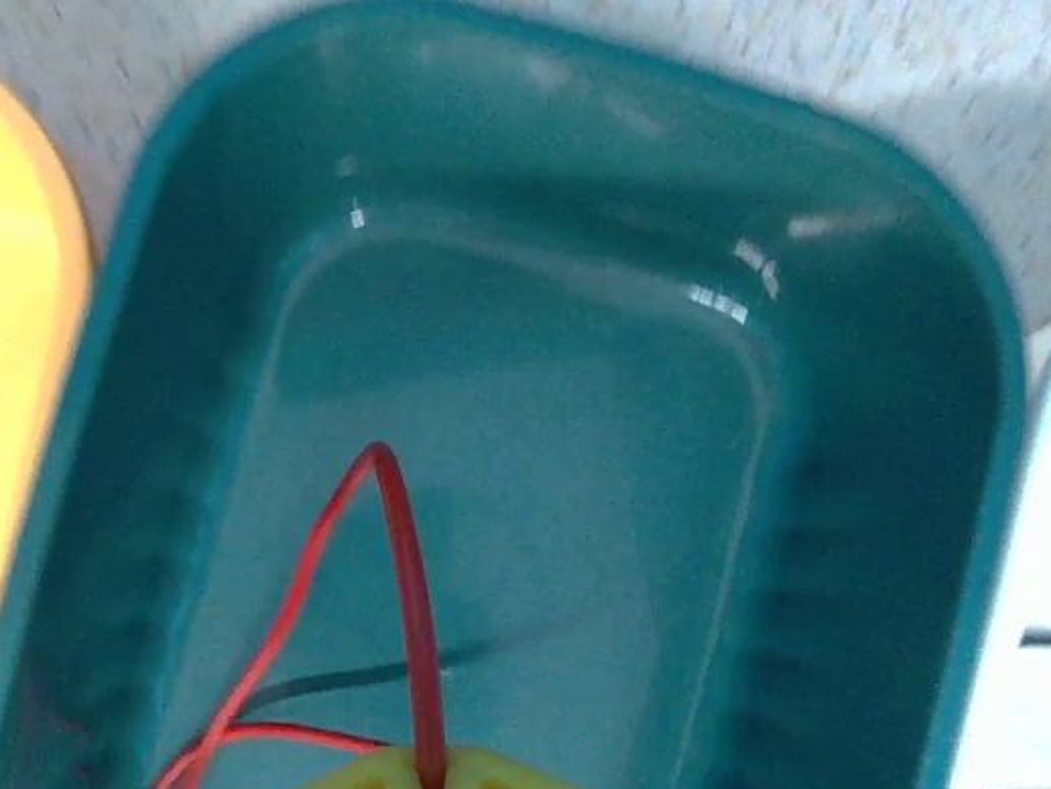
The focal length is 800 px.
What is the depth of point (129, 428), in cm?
15.1
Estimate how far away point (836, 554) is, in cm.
17.3
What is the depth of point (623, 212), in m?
0.181
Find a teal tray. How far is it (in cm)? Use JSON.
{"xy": [677, 344], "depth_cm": 20.0}
